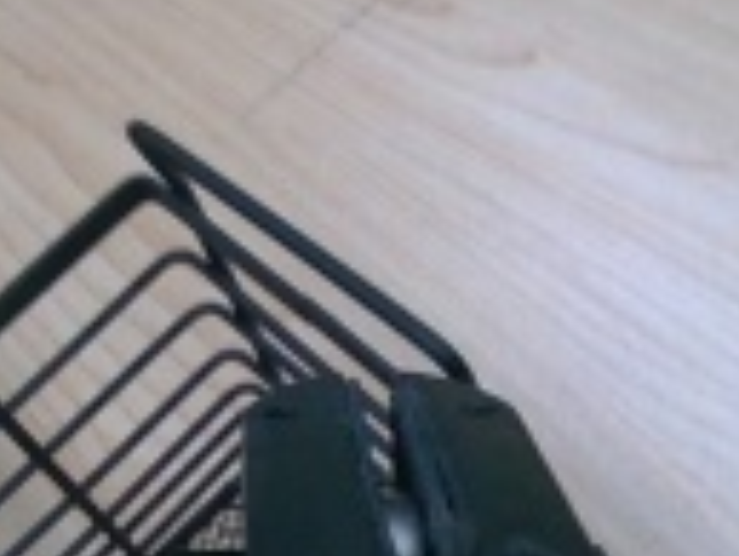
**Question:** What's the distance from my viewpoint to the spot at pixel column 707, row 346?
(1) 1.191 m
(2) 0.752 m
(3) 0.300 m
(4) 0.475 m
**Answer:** (3) 0.300 m

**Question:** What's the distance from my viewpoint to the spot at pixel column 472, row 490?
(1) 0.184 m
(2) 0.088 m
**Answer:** (2) 0.088 m

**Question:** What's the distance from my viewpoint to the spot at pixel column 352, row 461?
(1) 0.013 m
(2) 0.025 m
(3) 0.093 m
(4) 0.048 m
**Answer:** (3) 0.093 m

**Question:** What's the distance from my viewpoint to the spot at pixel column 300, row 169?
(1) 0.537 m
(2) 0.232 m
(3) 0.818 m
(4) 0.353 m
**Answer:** (4) 0.353 m

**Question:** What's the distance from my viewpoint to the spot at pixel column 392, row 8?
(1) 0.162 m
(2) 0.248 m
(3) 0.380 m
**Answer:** (3) 0.380 m

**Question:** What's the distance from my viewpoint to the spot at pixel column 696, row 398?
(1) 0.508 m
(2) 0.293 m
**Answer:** (2) 0.293 m

